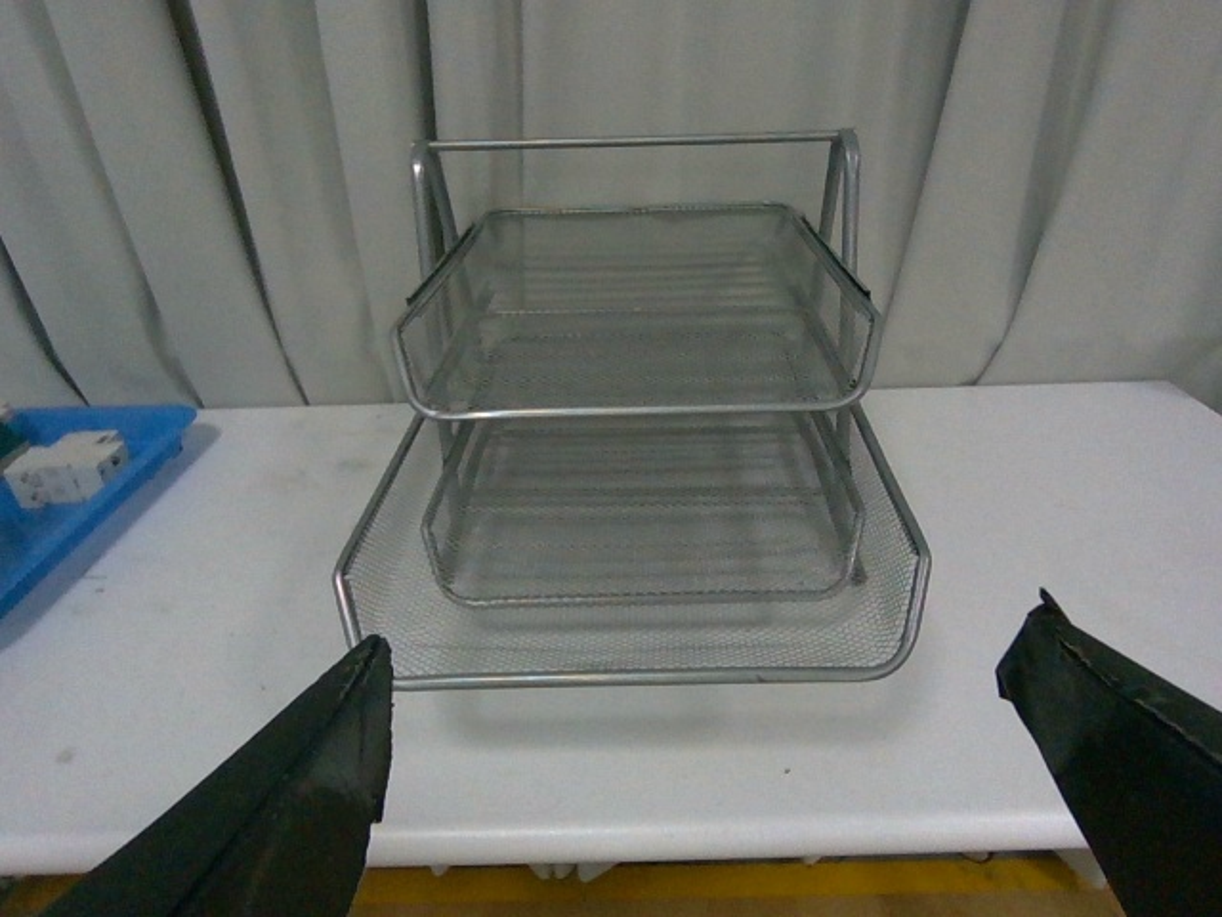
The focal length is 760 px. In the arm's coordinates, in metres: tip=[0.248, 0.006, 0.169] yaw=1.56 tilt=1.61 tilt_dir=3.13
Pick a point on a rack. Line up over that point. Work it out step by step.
Rack: at (631, 409)
Where the gripper would land: below the image
Gap right in the image ≈ -0.002 m
Gap up in the image ≈ 0.277 m
Image right, in the arm's axes = (cos(yaw), sin(yaw)) = (cos(1.56), sin(1.56)) = (0.011, 1.000)
Image up, in the arm's axes = (-sin(yaw), cos(yaw)) = (-1.000, 0.011)
Move = gap right × image right + gap up × image up = -0.002 × (0.011, 1.000) + 0.277 × (-1.000, 0.011) = (-0.277, 0.001) m
Goal = tip + move = (0.248, 0.006) + (-0.277, 0.001) = (-0.029, 0.007) m
Length of the move = √((-0.277)² + 0.001²) = 0.277 m
Lined up before moving (within 0.02 m)? 0.277 ≥ 0.02, so no
